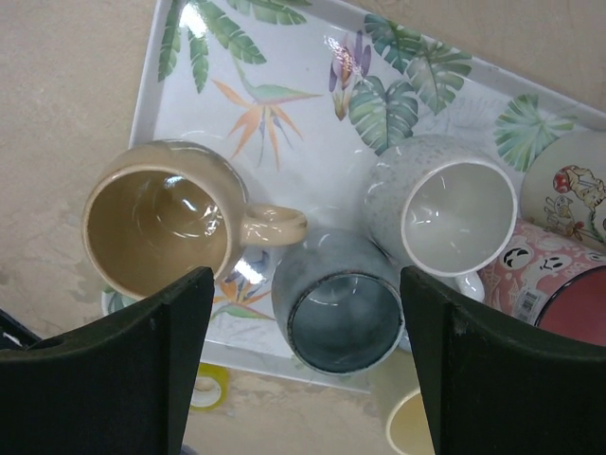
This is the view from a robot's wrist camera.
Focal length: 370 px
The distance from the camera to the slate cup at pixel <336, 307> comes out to 0.326 m.
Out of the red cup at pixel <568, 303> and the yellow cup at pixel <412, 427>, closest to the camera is the red cup.
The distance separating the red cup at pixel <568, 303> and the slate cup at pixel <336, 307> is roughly 0.170 m.
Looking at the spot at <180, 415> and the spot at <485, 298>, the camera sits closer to the spot at <180, 415>.
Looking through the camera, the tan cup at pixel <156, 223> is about 0.279 m away.
